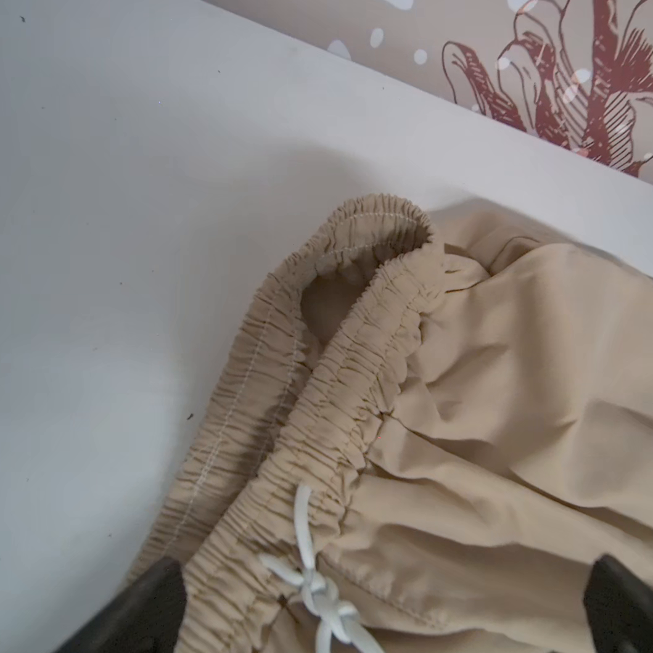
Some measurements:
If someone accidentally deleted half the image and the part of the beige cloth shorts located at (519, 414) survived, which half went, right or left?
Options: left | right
left
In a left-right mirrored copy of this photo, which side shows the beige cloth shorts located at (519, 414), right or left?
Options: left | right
left
